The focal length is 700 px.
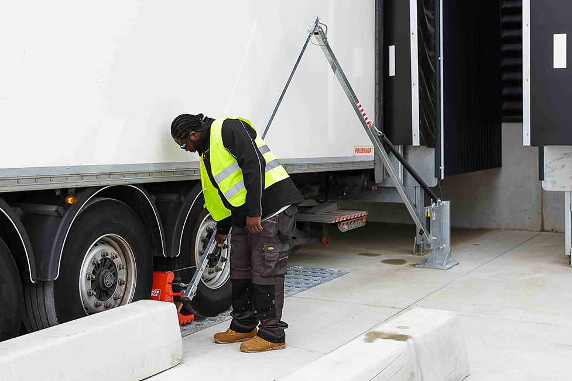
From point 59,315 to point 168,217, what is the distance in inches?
46.1

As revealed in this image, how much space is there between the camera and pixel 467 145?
29.7 feet

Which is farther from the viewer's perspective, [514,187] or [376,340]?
[514,187]

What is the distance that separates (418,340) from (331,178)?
5019 mm

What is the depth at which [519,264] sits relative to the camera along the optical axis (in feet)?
25.4

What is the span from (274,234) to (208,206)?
57 centimetres

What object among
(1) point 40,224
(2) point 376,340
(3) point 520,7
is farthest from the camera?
(3) point 520,7

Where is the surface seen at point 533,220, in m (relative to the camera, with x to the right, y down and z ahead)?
(3.65, 0.44, 10.31)

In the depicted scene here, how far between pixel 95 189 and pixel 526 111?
4824 millimetres

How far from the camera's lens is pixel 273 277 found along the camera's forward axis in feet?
15.2

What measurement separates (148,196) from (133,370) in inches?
54.2

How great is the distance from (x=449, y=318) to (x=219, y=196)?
1.77 m

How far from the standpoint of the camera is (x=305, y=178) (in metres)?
7.58

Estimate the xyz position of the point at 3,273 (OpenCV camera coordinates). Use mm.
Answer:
(-1572, 465, 3931)

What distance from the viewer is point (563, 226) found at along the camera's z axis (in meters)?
10.1

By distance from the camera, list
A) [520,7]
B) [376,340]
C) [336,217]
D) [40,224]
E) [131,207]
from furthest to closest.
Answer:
[520,7] → [336,217] → [131,207] → [40,224] → [376,340]

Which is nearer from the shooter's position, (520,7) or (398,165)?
(398,165)

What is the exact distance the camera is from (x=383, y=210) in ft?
37.8

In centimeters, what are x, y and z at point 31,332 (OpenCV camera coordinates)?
(-144, 81, 399)

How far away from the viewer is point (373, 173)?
8274 mm

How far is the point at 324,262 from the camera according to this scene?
26.5ft

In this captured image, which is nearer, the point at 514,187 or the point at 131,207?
the point at 131,207

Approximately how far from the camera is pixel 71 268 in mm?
4334
